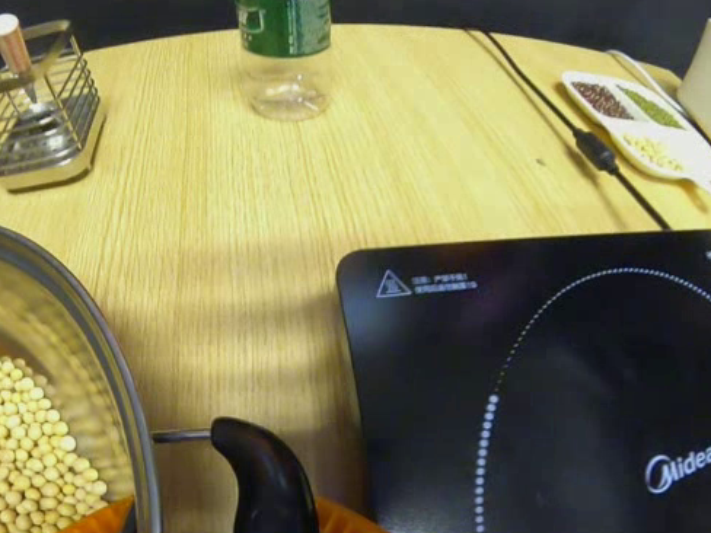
Could you check which is nearer to the camera, point 539,441 or point 437,96?
=> Point 539,441.
Find the depth of point 112,96. [millimeters]
=> 366 millimetres.
Which is nearer in depth, point 82,313 or point 238,178?
=> Point 82,313.
What's the range from the camera to point 382,492 in millimeters?
=> 139 millimetres.
Distance of point 414,398 from the lens in millimeters?
=> 161 millimetres.
